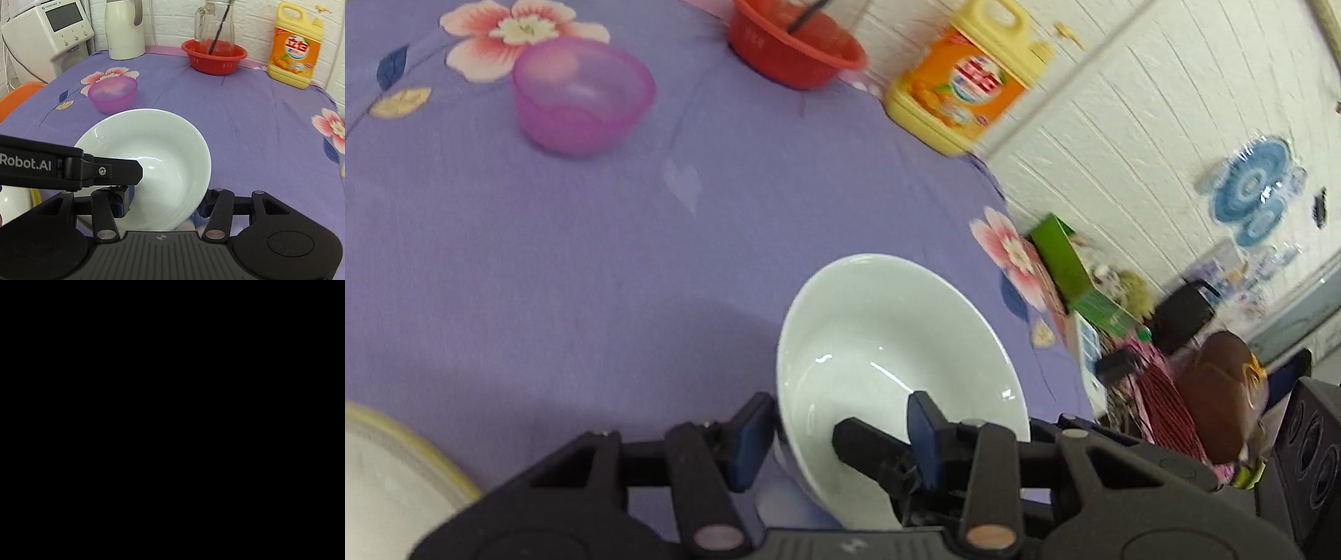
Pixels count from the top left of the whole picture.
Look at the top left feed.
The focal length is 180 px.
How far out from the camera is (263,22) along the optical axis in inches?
17.34

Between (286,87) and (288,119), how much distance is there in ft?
0.544

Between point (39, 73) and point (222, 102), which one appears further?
point (39, 73)

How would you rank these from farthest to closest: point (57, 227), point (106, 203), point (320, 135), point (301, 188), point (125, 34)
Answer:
point (125, 34) > point (320, 135) > point (301, 188) > point (106, 203) > point (57, 227)

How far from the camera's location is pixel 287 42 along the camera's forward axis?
37.1 centimetres

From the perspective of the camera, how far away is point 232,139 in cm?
29.6

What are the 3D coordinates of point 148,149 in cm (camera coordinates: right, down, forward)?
(-2.0, 0.8, 14.9)

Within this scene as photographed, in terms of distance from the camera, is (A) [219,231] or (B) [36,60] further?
(B) [36,60]

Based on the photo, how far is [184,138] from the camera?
133mm

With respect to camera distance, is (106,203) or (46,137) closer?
(106,203)

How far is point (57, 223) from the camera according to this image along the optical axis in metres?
0.055

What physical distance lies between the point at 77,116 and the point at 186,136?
0.298 meters

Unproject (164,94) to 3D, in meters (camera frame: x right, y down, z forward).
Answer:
(-0.017, -0.098, 0.391)

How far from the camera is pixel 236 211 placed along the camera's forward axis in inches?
3.35

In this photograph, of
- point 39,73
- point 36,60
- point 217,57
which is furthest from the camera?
point 39,73

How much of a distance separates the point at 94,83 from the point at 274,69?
1.639 ft

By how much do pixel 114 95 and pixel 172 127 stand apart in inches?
11.04

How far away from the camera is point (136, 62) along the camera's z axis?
53.5 centimetres

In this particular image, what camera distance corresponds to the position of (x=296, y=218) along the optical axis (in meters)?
0.057

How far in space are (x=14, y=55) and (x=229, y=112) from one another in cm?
95.4

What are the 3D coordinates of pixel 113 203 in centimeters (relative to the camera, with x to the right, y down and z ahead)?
(-2.9, 3.2, 8.6)

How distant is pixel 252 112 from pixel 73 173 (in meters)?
0.356

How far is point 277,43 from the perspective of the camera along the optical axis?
394 mm
